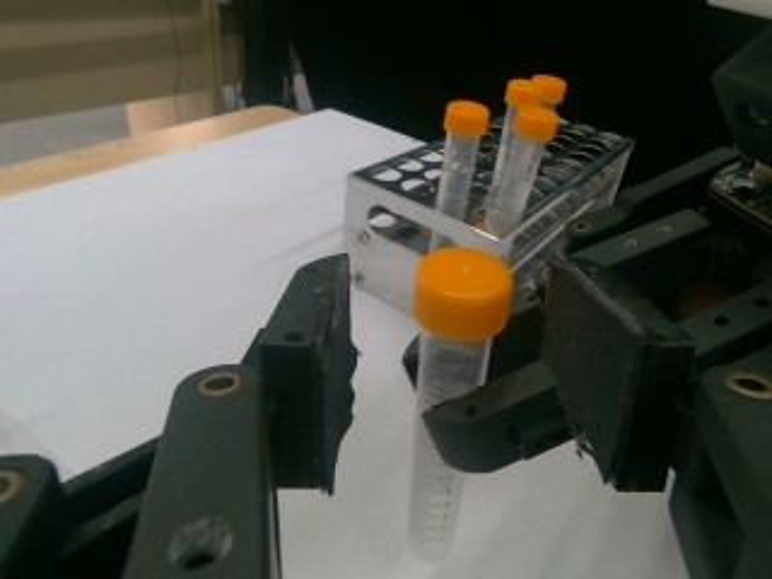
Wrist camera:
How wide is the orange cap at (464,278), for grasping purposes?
0.020 meters
